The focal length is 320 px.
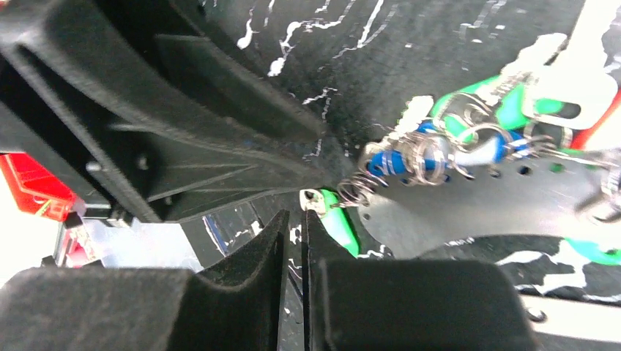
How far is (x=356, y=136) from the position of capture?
0.179 metres

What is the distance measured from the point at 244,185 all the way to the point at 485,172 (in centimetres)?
10.8

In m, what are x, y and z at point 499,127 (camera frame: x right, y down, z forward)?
(0.078, -0.021, 0.130)

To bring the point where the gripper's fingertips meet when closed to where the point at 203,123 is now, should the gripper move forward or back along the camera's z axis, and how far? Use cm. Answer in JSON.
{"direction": "back", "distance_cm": 3.8}

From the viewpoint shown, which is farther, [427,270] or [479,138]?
[479,138]

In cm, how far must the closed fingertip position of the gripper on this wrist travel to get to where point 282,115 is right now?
4.9

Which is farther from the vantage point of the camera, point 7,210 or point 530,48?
point 7,210

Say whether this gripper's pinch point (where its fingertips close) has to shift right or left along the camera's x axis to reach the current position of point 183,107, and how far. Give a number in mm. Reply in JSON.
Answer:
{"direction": "left", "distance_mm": 35}

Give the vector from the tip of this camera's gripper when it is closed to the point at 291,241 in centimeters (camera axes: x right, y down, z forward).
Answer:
(-0.7, 2.9, 8.7)

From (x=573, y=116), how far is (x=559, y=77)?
0.051ft

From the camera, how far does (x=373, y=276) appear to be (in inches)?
1.30

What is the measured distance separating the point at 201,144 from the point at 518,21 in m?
0.128

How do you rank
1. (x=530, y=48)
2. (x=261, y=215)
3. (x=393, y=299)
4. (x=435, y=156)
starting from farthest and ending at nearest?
(x=261, y=215) → (x=435, y=156) → (x=530, y=48) → (x=393, y=299)

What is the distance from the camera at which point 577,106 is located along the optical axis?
11.6 centimetres

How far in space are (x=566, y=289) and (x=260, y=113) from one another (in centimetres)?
15.6

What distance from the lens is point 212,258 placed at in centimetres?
31.6

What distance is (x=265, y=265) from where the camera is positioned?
0.082m

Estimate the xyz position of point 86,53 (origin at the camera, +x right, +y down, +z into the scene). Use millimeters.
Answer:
(-55, -30, 76)

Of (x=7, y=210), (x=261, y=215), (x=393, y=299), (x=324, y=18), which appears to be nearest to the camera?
(x=393, y=299)

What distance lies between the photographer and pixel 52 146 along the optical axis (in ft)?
0.315

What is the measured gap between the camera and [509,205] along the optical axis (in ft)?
0.439

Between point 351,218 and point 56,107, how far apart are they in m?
0.152

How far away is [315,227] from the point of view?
0.114 metres

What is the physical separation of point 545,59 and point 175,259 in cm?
38.5

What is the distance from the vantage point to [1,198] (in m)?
0.648

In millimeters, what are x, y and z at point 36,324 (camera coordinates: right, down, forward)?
(-26, 14, 30)

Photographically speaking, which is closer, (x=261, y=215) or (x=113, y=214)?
(x=113, y=214)
